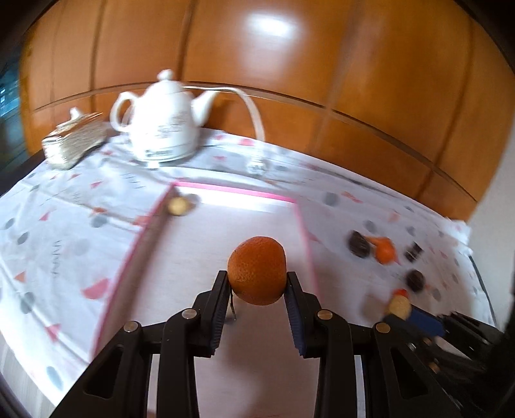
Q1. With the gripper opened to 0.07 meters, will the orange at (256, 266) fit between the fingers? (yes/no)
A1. Yes.

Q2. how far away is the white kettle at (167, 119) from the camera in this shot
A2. 29.7 centimeters.

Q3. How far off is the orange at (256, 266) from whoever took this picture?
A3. 9.8 centimeters.

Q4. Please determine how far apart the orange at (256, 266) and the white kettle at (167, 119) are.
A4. 33.2 centimeters.

